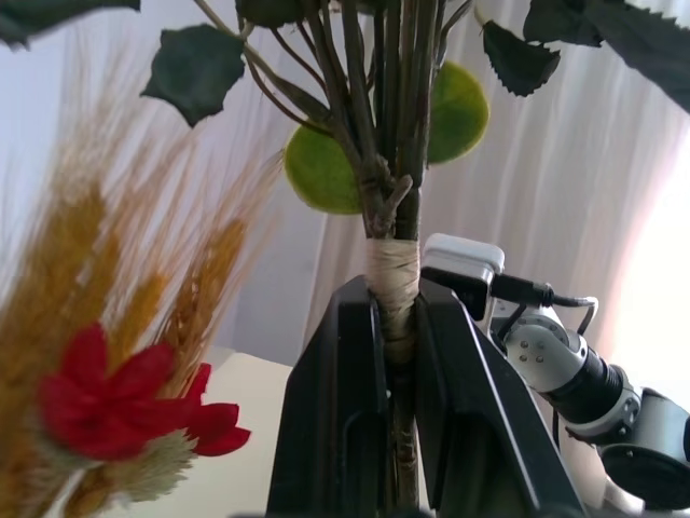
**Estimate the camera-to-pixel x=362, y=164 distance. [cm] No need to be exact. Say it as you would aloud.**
Eight centimetres.

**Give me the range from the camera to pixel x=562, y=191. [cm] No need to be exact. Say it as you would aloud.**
Eighty-five centimetres.

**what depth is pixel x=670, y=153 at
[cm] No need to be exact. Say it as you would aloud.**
Eighty-two centimetres.

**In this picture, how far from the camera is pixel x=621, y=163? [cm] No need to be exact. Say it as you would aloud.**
Eighty-three centimetres.

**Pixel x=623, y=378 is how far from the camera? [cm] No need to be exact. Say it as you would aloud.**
Thirty-two centimetres.

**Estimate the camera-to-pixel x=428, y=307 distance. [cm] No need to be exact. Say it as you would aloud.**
Eight centimetres.

